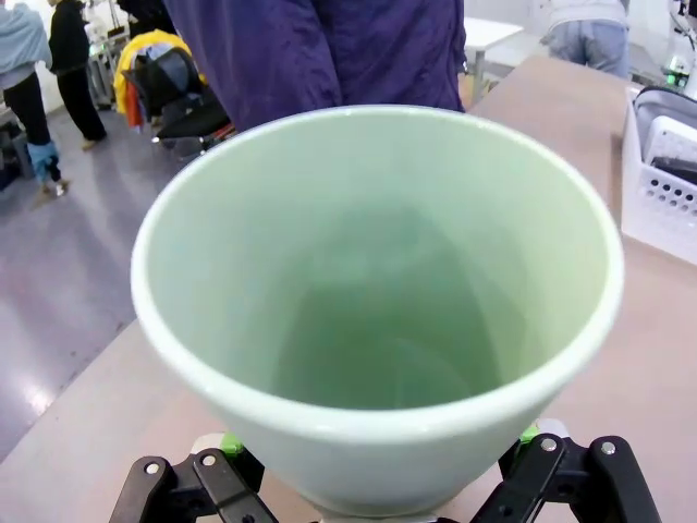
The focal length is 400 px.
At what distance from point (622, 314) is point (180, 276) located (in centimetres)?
28.5

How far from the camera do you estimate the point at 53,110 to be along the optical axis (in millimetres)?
4074

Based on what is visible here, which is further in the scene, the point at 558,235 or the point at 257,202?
the point at 257,202

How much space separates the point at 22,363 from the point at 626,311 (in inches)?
72.54

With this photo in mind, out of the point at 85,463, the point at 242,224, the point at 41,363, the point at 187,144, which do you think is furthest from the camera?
the point at 187,144

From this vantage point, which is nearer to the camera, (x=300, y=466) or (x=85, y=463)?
(x=300, y=466)

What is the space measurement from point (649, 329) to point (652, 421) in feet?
0.25

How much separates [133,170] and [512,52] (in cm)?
228.9

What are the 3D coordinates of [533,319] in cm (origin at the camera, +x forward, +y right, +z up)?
(9.0, 4.6, -1.3)

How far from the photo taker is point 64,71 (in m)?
2.18

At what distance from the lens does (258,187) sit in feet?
0.32

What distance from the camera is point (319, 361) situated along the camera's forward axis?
13.7 cm

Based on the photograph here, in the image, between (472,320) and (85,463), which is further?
(85,463)

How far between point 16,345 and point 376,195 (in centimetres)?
187.3

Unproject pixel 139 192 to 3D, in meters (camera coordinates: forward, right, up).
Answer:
(2.036, -1.207, 0.435)

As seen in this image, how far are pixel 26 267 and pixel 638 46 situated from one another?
3644mm

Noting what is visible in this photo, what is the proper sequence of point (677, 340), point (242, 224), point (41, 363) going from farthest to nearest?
1. point (41, 363)
2. point (677, 340)
3. point (242, 224)

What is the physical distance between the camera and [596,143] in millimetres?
434

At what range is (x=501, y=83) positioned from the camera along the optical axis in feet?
1.97

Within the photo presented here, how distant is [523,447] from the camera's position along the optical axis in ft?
0.32

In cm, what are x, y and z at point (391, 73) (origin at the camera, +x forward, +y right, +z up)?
(40.0, 4.7, 21.5)

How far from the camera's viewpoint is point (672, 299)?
24.1 centimetres

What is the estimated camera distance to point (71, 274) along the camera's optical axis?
61.47 inches
